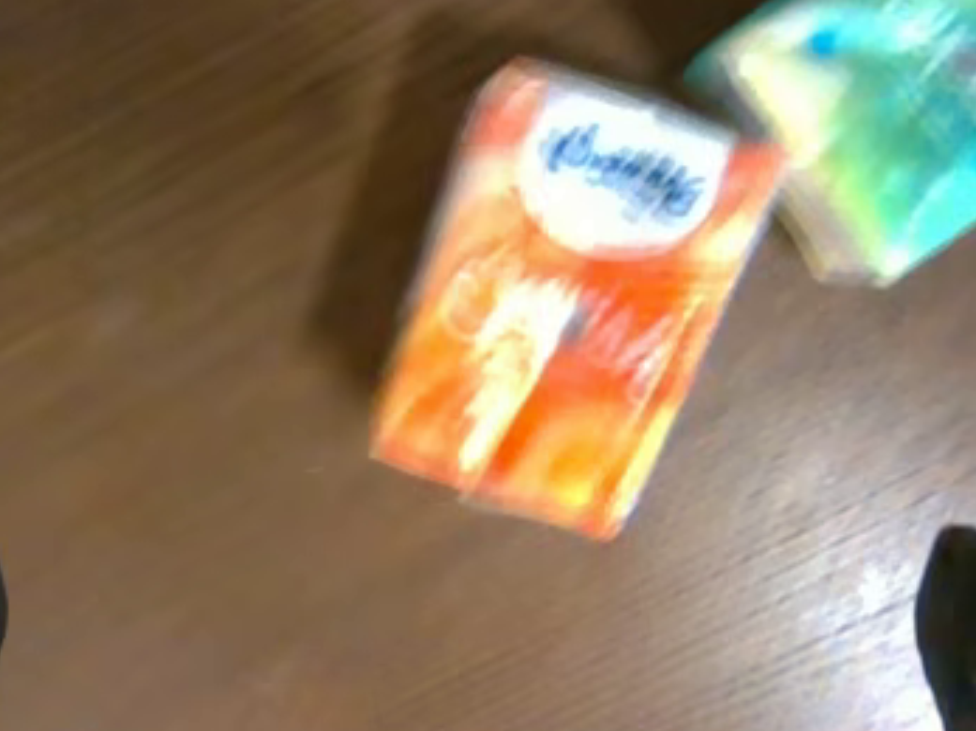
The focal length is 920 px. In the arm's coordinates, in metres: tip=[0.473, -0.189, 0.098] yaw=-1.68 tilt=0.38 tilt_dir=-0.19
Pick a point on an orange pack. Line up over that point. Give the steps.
Orange pack: pixel (600, 226)
Going straight down, the gripper lands at: (439, 417)
Gap right in the picture ~ 0.028 m
Gap up in the picture ~ 0.034 m
Picture right, in the arm's axes = (cos(yaw), sin(yaw)) = (cos(-1.68), sin(-1.68)) = (-0.109, -0.994)
Picture up, in the arm's axes = (-sin(yaw), cos(yaw)) = (0.994, -0.109)
Move = gap right * picture right + gap up * picture up = 0.028 * (-0.109, -0.994) + 0.034 * (0.994, -0.109) = (0.031, -0.032) m
Target = tip + move = (0.473, -0.189) + (0.031, -0.032) = (0.504, -0.221) m
Length of the move = sqrt(0.031**2 + (-0.032)**2) = 0.045 m
Lined up before the move (within 0.02 m)? 0.045 >= 0.02, so no
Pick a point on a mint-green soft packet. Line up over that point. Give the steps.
Mint-green soft packet: pixel (954, 49)
Going straight down, the gripper lands at: (439, 417)
Gap right in the picture ~ 0.088 m
Gap up in the picture ~ 0.065 m
Picture right, in the arm's axes = (cos(yaw), sin(yaw)) = (cos(-1.68), sin(-1.68)) = (-0.109, -0.994)
Picture up, in the arm's axes = (-sin(yaw), cos(yaw)) = (0.994, -0.109)
Move = gap right * picture right + gap up * picture up = 0.088 * (-0.109, -0.994) + 0.065 * (0.994, -0.109) = (0.055, -0.095) m
Target = tip + move = (0.473, -0.189) + (0.055, -0.095) = (0.528, -0.284) m
Length of the move = sqrt(0.055**2 + (-0.095)**2) = 0.110 m
Lined up before the move (within 0.02 m)? 0.110 >= 0.02, so no
